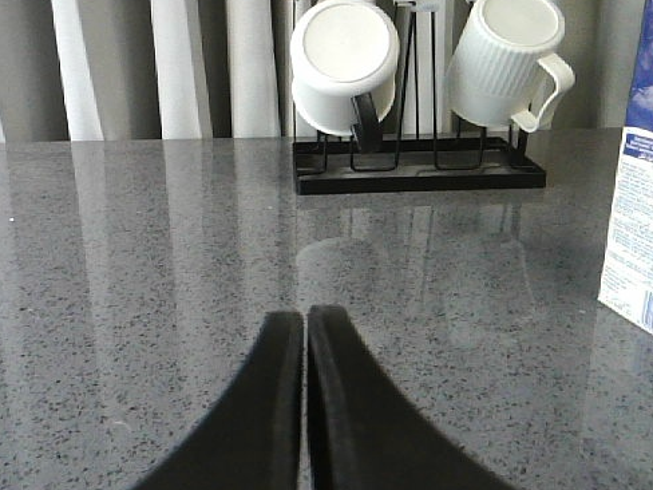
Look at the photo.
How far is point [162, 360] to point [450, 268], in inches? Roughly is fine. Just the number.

8

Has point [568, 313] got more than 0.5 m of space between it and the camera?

nope

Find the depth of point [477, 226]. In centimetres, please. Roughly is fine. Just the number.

51

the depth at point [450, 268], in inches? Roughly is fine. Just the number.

17

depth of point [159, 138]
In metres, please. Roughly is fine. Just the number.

0.82

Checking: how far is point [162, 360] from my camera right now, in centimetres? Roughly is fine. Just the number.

35

